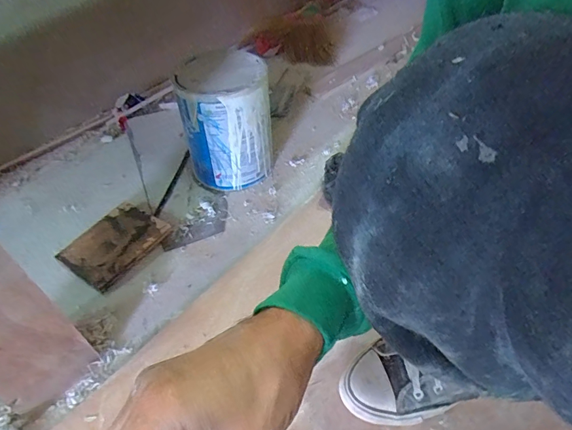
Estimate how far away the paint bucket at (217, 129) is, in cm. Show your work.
Edge pixels: (222, 50), (223, 191)
Physical span ≈ 26.5 cm
Span in pixels = sqrt((223 - 222)^2 + (191 - 50)^2) = 141 px
Focal length ≈ 400 px
Distance from the camera = focal length * physical span / span in pixels = 400 * 26.5 / 141 = 75.2 cm
